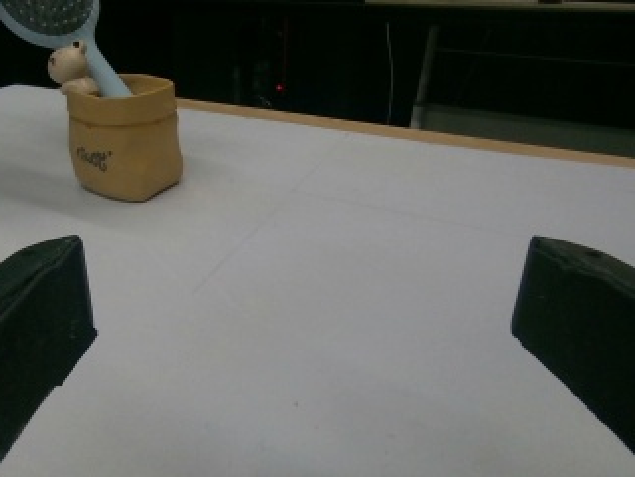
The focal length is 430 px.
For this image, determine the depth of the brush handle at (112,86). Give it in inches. 11.9
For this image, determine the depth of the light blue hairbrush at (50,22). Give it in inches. 12.0
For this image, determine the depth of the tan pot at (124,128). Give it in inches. 11.1
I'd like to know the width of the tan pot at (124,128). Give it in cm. 7.6
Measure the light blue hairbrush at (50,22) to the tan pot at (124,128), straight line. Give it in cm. 10.5
